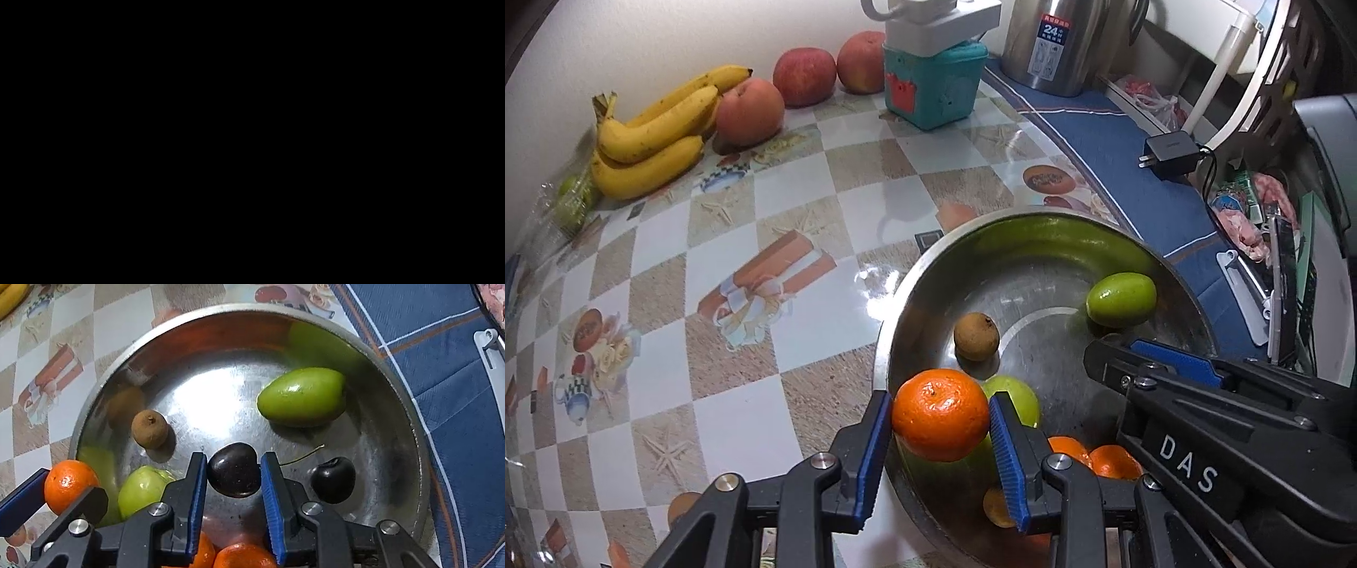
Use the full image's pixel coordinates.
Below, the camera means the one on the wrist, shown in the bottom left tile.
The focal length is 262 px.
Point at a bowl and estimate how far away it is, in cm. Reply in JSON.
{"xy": [390, 380], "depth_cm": 13.9}
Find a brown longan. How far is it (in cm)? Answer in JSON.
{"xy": [150, 429], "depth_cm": 16.6}
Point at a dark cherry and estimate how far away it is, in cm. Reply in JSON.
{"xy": [234, 470], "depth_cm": 11.8}
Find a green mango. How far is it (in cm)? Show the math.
Location: (301, 396)
Edges: (256, 397), (345, 397)
Size in pixels = 345 - 256 = 89 px
True size ≈ 5.4 cm
Distance = focal length × true size / size in pixels = 262 × 5.4 / 89 = 15.9 cm
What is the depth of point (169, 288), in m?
0.232
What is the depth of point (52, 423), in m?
0.207
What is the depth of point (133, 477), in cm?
14.7
